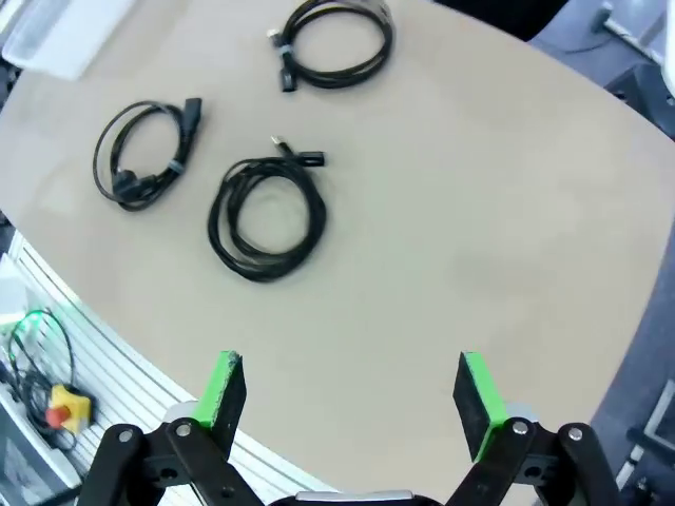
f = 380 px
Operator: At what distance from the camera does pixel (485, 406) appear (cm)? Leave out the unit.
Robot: 10.2
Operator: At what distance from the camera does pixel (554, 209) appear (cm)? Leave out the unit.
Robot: 38.1
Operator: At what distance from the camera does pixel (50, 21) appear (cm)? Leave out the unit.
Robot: 49.1
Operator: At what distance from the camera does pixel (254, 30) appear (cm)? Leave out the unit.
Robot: 46.0
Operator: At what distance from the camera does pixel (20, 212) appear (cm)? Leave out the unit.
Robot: 51.2
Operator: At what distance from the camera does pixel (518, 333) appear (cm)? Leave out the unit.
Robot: 37.6
